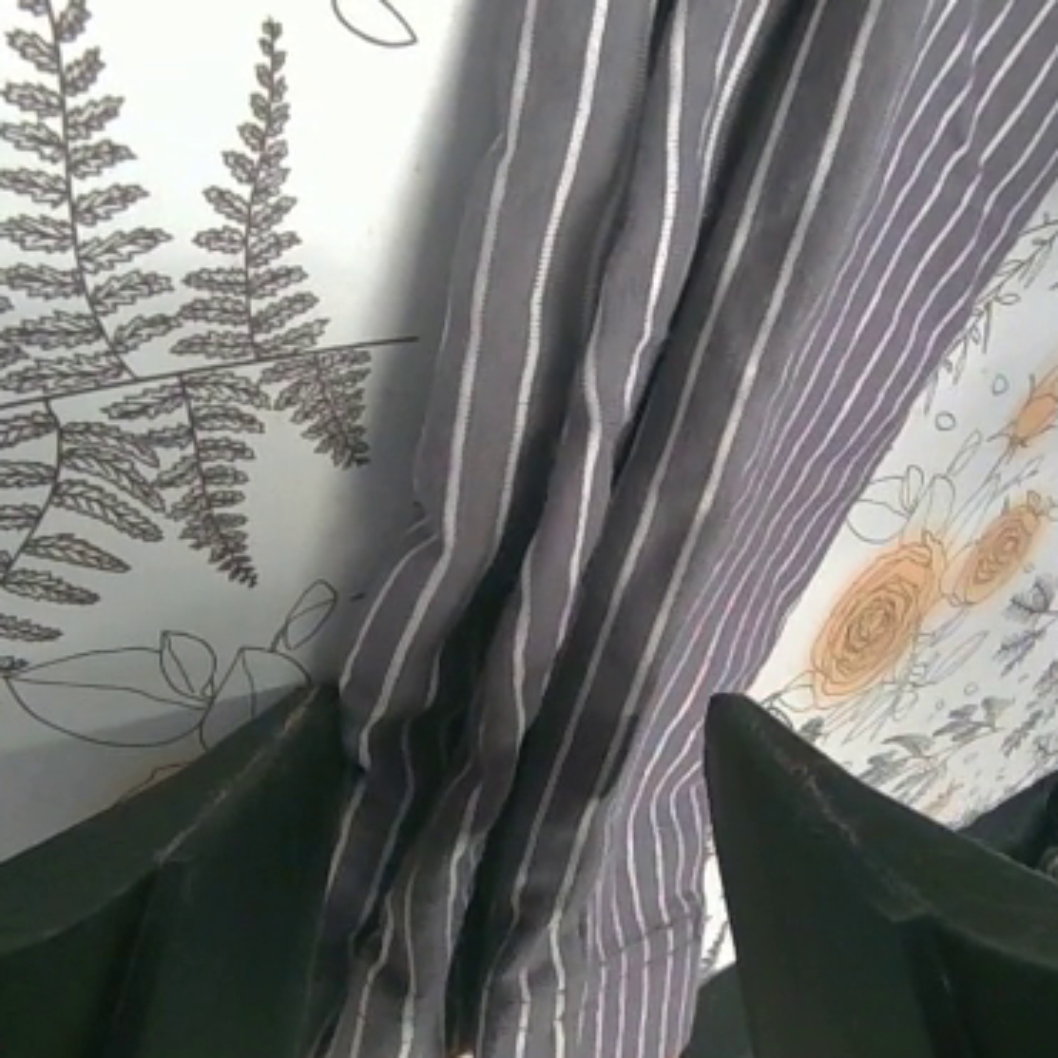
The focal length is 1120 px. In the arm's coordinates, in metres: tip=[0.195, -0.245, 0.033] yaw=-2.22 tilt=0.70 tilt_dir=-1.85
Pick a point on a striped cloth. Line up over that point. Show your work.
Striped cloth: at (797, 101)
Going straight down, the gripper lands at: (518, 713)
Gap right in the image ≈ 0.038 m
Gap up in the image ≈ 0.072 m
Image right, in the arm's axes = (cos(yaw), sin(yaw)) = (cos(-2.22), sin(-2.22)) = (-0.605, -0.797)
Image up, in the arm's axes = (-sin(yaw), cos(yaw)) = (0.797, -0.605)
Move = gap right × image right + gap up × image up = 0.038 × (-0.605, -0.797) + 0.072 × (0.797, -0.605) = (0.034, -0.074) m
Target = tip + move = (0.195, -0.245) + (0.034, -0.074) = (0.229, -0.319) m
Distance to move = √(0.034² + (-0.074)²) = 0.081 m
Lined up to begin with (within 0.02 m)? 0.081 ≥ 0.02, so no
